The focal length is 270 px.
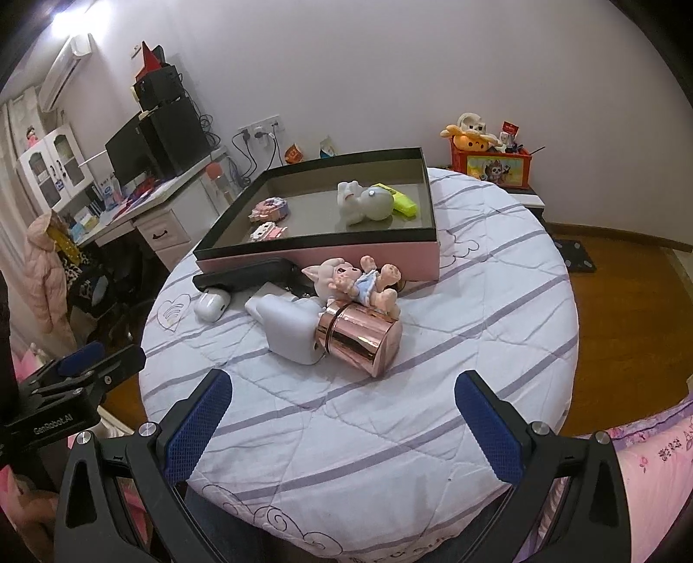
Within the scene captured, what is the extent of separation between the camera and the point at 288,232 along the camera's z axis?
339 mm

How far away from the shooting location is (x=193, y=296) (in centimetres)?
32.6

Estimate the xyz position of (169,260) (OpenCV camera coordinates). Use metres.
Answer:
(-0.861, -0.186, 1.131)

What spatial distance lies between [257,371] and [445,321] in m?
0.171

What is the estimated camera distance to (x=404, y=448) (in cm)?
15.5

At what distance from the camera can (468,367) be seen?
0.181 meters

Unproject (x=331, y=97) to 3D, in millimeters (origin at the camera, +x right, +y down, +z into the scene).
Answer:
(-41, -900, 956)

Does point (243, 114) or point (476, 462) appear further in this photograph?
point (243, 114)

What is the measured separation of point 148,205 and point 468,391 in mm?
1266

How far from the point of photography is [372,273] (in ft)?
0.701

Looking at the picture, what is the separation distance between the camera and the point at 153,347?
0.918 feet

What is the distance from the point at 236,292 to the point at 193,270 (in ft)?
0.415

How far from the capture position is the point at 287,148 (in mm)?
1182

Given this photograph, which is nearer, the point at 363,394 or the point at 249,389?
the point at 363,394

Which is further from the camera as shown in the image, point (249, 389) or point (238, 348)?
point (238, 348)

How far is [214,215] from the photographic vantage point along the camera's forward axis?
117.6 centimetres

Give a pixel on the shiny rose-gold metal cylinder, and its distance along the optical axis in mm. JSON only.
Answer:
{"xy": [362, 342], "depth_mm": 183}

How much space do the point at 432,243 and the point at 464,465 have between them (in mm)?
179

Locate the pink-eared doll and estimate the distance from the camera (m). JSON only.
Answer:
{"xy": [353, 282], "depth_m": 0.207}
